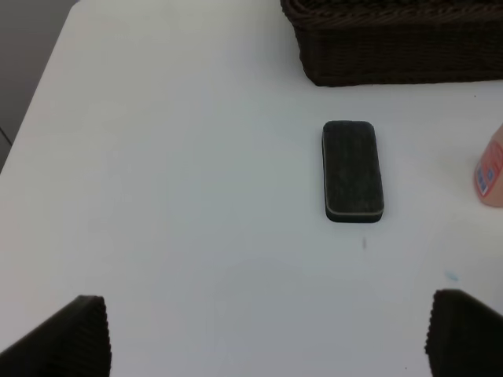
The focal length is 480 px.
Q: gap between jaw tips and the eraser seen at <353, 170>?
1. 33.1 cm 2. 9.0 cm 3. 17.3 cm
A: 1
